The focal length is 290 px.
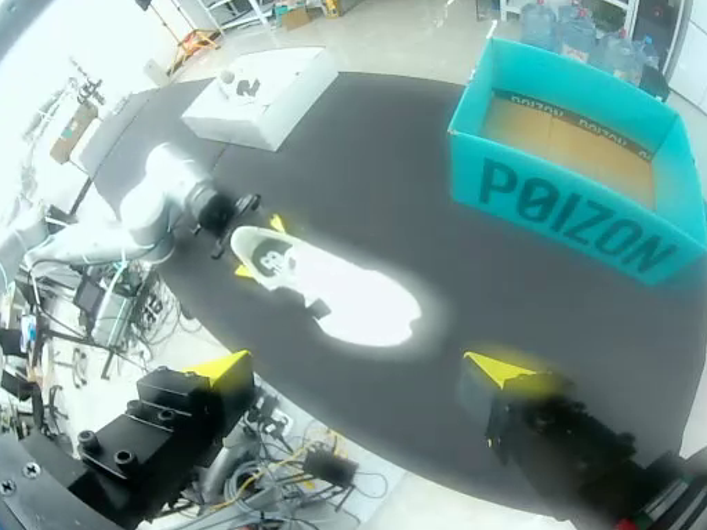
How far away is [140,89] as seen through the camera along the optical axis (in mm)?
2865

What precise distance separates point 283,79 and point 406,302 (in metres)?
0.64

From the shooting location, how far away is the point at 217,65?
280.0 centimetres

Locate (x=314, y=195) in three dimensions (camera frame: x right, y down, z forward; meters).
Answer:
(-0.074, -0.130, 0.534)

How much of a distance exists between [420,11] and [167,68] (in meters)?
3.82

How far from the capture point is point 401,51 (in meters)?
1.84

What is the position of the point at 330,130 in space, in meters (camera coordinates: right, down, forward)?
(-0.051, -0.290, 0.582)

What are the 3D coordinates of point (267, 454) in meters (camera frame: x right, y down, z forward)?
(-0.360, 0.791, 0.988)

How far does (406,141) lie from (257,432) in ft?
3.85

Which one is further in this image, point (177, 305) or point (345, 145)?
point (177, 305)

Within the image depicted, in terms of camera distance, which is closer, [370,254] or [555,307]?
[555,307]

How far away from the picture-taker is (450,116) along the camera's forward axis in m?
0.51

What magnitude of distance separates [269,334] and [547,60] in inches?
26.98

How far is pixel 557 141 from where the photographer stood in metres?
0.41

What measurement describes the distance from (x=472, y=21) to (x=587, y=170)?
8.417 ft

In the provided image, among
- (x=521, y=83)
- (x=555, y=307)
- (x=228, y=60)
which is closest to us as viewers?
(x=555, y=307)

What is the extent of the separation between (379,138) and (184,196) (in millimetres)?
398

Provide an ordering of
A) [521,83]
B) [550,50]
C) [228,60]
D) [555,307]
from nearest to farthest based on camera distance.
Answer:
[555,307] → [521,83] → [550,50] → [228,60]

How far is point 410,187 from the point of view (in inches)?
18.85

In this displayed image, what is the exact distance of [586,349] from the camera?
1.018 ft

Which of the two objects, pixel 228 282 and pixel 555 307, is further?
pixel 228 282

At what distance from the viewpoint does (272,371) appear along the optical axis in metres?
0.45

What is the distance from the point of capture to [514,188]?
0.33 meters
